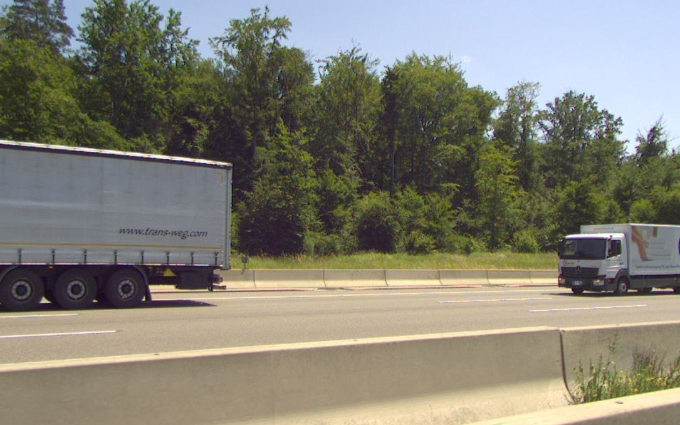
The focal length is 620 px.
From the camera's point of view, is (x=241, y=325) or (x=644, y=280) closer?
(x=241, y=325)

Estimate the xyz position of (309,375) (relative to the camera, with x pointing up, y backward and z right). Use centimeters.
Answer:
(-106, -411, -21)

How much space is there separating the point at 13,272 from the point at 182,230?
441 centimetres

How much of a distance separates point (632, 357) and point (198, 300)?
13616mm

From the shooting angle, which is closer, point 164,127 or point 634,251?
point 634,251

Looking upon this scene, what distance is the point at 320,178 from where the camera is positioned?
60.2 m

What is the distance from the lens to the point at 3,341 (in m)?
9.14

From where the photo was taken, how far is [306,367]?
4.17 metres

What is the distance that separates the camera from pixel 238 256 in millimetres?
18005

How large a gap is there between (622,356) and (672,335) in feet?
2.97

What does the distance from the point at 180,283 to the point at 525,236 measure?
198ft

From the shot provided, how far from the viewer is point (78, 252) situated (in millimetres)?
15320

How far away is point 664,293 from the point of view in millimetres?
25895

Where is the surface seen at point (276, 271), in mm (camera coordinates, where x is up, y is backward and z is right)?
(-2451, -26217, -2750)

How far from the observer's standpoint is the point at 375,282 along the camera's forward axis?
28.6 metres

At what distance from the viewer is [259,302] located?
17523 millimetres

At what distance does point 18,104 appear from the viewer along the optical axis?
41770 millimetres

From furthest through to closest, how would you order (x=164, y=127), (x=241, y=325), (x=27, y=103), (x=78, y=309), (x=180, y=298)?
(x=164, y=127) → (x=27, y=103) → (x=180, y=298) → (x=78, y=309) → (x=241, y=325)

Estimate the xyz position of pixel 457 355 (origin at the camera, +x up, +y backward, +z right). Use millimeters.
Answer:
(-1108, -5001, 941)

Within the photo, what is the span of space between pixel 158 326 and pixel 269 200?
7.77 metres

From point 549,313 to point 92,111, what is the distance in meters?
54.4

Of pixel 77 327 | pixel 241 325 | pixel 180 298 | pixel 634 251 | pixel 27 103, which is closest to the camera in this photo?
pixel 77 327

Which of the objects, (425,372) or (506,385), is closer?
(425,372)
